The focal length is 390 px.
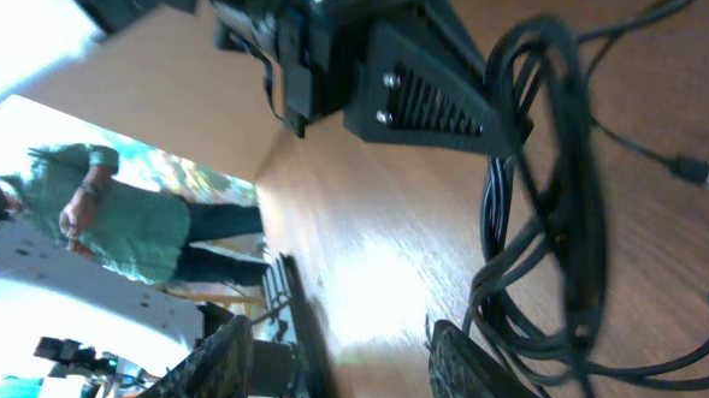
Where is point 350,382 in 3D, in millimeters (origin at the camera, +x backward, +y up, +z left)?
(-428, -201, 4)

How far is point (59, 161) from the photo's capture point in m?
1.53

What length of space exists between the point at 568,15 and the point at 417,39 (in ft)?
0.88

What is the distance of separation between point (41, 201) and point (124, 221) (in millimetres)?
309

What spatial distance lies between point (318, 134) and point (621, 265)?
21.46 inches

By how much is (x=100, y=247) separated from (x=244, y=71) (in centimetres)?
115.0

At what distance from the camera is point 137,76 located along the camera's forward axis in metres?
0.72

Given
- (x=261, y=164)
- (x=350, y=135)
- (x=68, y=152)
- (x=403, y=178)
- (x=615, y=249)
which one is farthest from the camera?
(x=68, y=152)

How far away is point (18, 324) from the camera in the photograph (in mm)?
312

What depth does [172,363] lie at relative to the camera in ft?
1.24

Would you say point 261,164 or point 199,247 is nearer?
point 261,164

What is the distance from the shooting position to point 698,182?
0.778ft

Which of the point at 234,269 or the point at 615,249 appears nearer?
the point at 615,249

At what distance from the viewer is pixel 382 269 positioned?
17.66 inches

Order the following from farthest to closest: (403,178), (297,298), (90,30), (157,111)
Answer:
(157,111)
(297,298)
(403,178)
(90,30)

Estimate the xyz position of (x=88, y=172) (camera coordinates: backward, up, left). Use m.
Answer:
(-1.558, 0.108, 1.089)

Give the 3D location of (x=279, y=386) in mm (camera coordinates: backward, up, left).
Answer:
(-452, -218, 87)

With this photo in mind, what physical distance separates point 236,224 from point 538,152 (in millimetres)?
1591

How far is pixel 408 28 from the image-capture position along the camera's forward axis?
0.17 metres

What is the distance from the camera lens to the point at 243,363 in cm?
8.6

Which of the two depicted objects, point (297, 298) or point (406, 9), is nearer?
point (406, 9)

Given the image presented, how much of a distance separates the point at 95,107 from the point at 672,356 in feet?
2.90

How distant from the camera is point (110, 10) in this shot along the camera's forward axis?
0.660ft
